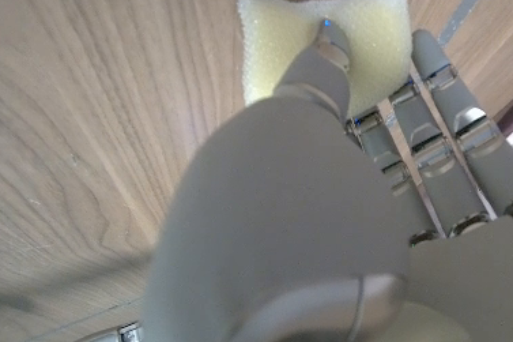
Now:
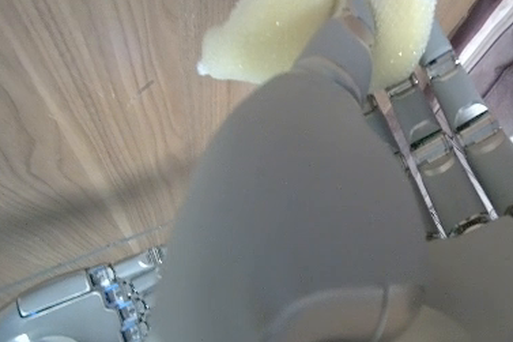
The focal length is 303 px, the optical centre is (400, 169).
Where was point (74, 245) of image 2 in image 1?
[130, 292]
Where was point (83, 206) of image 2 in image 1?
[142, 264]
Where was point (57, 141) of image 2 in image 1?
[128, 221]
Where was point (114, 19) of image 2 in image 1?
[190, 132]
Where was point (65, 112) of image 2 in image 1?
[138, 200]
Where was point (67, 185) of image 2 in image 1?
[130, 251]
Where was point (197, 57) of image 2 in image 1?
hidden
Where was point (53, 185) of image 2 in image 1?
[119, 252]
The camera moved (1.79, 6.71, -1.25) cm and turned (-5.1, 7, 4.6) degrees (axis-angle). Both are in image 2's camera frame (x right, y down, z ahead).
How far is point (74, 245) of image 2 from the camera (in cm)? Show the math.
Match in image 1: (130, 292)
Lens distortion: small, but non-square pixels can throw off triangulation
Depth ≈ 44.2 cm
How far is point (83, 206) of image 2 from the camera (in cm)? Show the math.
Match in image 1: (142, 264)
Lens distortion: small, but non-square pixels can throw off triangulation
Depth ≈ 37.5 cm
